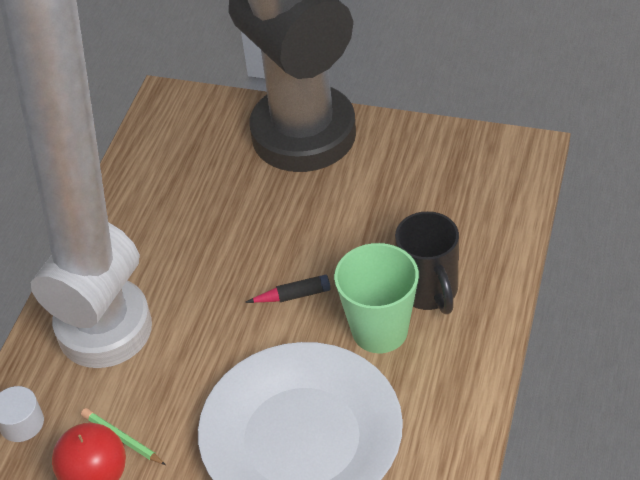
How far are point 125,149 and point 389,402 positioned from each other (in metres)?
0.51

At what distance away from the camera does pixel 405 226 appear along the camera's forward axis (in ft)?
4.41

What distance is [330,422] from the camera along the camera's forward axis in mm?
1276

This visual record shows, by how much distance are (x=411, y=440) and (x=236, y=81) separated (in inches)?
66.84

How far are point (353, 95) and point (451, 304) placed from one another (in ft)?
5.01

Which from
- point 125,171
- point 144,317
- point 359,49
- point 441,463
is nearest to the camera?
point 441,463

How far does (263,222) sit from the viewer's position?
146.6cm

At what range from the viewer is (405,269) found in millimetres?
1307

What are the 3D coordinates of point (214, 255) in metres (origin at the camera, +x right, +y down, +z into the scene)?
(-0.121, 0.018, 1.438)

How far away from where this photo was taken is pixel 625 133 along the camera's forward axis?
2.64m

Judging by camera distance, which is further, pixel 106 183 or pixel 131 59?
pixel 131 59

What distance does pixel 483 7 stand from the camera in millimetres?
2944

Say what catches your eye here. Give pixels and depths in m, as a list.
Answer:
- mug (435,270): 1.308 m
- cup (377,286): 1.345 m

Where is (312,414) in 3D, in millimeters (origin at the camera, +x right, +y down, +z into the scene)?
(-8, 178, 1284)

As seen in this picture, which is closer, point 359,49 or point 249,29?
point 249,29

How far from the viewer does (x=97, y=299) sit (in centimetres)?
126.3

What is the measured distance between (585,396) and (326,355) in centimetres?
103.9

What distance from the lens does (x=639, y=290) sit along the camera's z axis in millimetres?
2372
